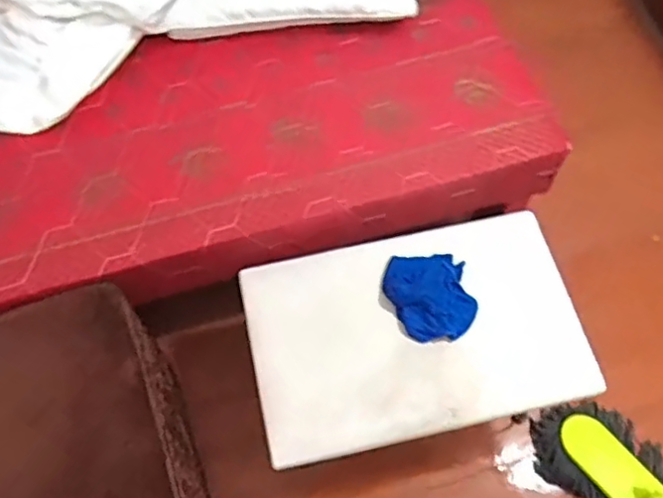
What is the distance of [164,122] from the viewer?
107.6cm

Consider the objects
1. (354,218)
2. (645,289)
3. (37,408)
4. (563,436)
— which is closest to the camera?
(37,408)

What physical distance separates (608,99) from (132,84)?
3.451 feet

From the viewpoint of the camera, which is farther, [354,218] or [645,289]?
[645,289]

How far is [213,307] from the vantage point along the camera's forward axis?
1267 millimetres

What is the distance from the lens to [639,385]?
1354 millimetres

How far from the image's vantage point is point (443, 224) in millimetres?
1044

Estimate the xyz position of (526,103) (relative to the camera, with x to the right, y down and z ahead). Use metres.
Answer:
(0.322, -0.240, 1.069)

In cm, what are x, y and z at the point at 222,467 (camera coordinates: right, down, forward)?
(-20.1, 40.5, 119.8)

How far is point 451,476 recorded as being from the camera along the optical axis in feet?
3.864

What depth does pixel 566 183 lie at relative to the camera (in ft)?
5.003

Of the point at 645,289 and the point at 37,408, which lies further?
the point at 645,289

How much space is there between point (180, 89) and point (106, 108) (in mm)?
123

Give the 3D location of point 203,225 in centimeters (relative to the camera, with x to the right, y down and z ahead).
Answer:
(-18.9, -3.5, 96.2)

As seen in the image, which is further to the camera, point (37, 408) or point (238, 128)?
point (238, 128)

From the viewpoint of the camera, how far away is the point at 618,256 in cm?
147.0

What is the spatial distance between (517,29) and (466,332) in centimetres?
129.0

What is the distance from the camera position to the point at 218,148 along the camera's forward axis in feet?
3.481

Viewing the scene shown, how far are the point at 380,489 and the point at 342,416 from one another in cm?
35.4

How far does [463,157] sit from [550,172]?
153mm

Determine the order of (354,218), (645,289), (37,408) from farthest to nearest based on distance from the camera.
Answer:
(645,289)
(354,218)
(37,408)

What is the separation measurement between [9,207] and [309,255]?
46.2 centimetres

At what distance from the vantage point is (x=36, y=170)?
1028 millimetres
